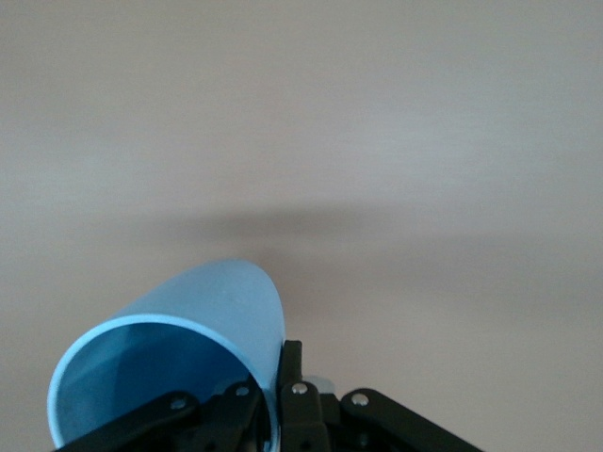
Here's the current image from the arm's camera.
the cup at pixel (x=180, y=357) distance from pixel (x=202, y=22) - 32 cm
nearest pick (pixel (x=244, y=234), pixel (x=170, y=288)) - pixel (x=170, y=288)
